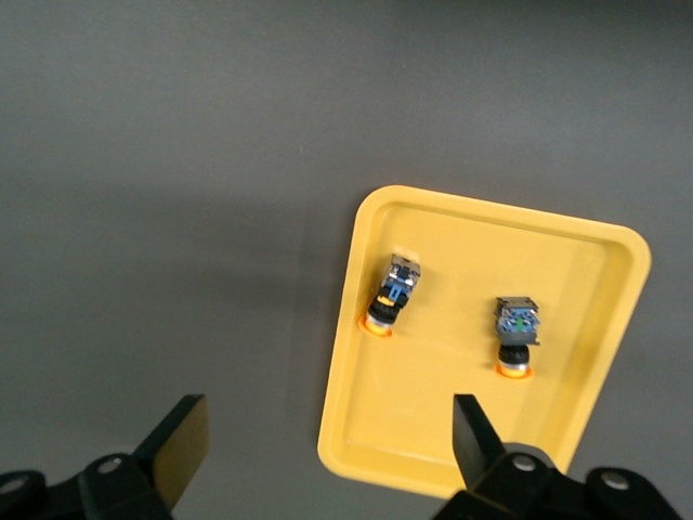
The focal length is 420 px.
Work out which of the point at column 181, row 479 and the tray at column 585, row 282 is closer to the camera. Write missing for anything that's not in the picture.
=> The point at column 181, row 479.
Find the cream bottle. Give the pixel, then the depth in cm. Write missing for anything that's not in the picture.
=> missing
